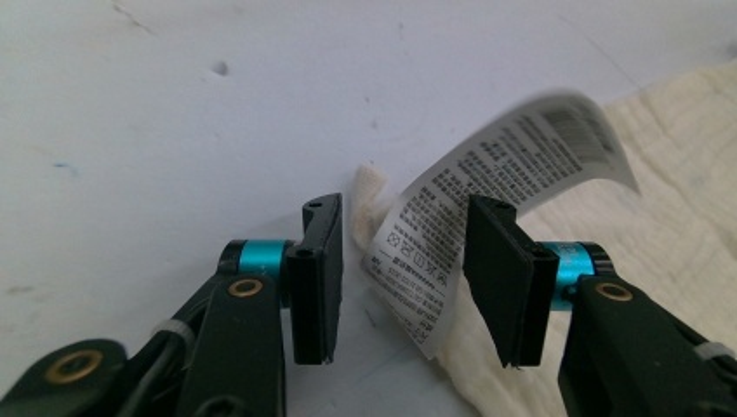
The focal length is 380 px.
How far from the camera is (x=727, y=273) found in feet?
0.502

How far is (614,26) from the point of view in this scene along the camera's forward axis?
0.232 m

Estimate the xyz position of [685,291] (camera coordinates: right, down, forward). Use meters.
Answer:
(0.121, 0.032, 0.141)

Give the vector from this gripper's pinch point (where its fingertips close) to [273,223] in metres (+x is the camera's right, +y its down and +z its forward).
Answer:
(-0.039, -0.002, 0.001)

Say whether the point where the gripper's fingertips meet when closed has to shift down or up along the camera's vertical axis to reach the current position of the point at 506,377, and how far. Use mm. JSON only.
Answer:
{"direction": "down", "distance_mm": 42}

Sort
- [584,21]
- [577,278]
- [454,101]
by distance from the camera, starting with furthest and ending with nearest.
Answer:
[584,21]
[454,101]
[577,278]

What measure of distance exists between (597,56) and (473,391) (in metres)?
0.197

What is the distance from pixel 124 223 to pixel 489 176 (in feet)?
0.328

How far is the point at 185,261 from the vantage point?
103mm

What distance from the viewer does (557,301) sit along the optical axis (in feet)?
0.244

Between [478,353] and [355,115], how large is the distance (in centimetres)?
9.1

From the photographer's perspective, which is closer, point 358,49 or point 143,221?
point 143,221

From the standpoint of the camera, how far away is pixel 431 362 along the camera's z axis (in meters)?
0.105

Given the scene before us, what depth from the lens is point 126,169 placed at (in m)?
0.111

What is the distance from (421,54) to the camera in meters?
0.168

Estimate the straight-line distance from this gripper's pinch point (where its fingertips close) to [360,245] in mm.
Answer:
13

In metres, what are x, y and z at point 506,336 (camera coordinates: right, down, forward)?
(0.027, 0.025, 0.073)

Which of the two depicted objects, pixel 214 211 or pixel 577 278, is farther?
pixel 214 211

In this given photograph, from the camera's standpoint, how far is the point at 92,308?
92mm

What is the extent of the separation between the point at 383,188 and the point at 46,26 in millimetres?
128

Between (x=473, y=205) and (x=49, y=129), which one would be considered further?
(x=49, y=129)

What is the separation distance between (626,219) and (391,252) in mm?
113

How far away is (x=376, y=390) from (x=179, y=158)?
0.089 meters

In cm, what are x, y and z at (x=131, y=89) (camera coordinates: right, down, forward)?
(-7.8, -3.9, 12.4)

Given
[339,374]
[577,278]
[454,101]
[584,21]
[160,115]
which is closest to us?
[577,278]

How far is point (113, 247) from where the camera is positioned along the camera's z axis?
0.100 metres

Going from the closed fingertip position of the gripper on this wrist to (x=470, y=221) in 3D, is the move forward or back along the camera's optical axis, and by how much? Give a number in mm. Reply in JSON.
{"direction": "back", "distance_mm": 20}
